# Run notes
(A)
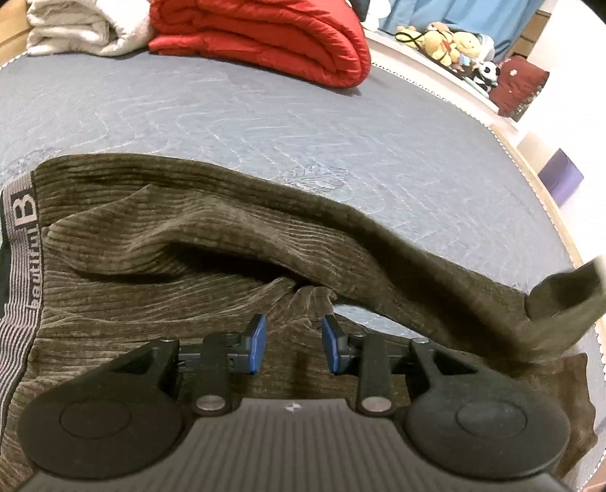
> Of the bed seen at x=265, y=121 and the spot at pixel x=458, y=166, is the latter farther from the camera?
Yes.
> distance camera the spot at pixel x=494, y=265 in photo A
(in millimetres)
Looks like 405 millimetres.
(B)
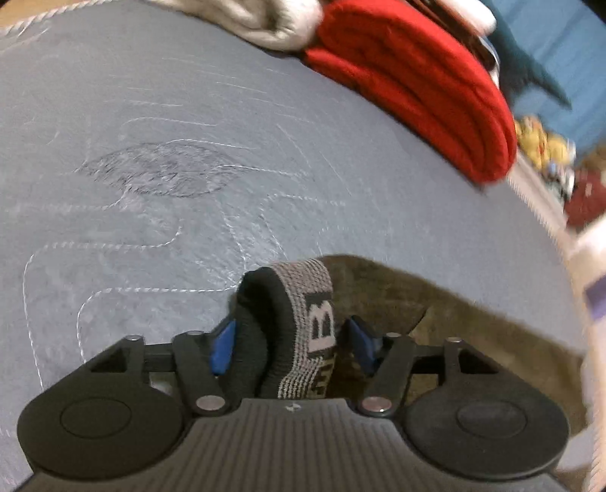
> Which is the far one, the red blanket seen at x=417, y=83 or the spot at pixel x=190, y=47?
The more distant is the red blanket seen at x=417, y=83.
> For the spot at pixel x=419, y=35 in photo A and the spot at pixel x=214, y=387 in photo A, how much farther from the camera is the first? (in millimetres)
Looks like 933 millimetres.
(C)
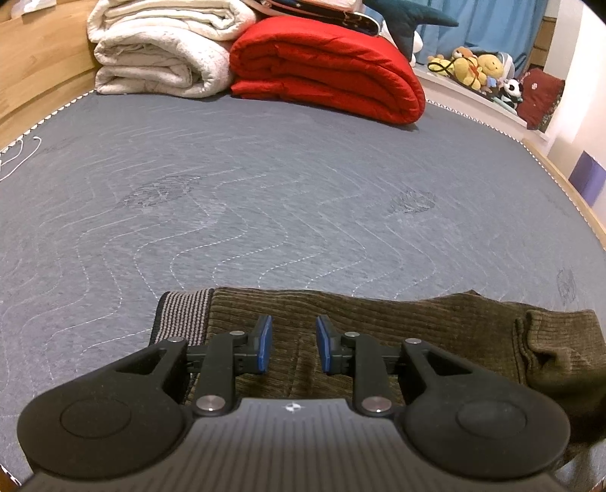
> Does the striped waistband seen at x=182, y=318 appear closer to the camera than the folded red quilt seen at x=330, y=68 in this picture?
Yes.
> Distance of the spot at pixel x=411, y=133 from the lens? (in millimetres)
740 millimetres, roughly.
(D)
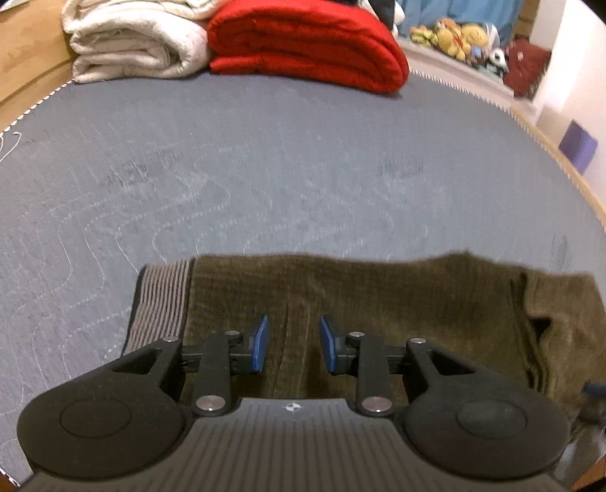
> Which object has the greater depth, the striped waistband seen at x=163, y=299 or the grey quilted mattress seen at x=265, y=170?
The grey quilted mattress.
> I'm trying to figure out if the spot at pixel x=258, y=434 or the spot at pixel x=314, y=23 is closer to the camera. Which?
Closer: the spot at pixel x=258, y=434
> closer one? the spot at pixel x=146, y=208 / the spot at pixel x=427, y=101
The spot at pixel x=146, y=208 is nearer the lens.
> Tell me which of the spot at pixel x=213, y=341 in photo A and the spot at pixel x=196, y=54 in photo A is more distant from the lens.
The spot at pixel x=196, y=54 in photo A.
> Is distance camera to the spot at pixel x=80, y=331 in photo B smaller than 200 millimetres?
Yes.
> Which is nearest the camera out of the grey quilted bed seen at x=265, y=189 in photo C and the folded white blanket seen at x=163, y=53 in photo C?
The grey quilted bed is the nearer one.
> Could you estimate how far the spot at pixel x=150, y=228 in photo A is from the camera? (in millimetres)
Maybe 213 millimetres.
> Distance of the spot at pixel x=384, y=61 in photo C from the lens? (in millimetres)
It's about 588 millimetres away.
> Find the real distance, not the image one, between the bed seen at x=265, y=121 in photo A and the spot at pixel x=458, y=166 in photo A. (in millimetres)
They're about 482 millimetres apart.
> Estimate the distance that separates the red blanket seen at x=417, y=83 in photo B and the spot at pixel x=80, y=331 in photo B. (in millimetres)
approx 680 millimetres
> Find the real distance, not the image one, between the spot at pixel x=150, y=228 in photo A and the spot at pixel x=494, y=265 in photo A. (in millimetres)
Looks like 512 millimetres.
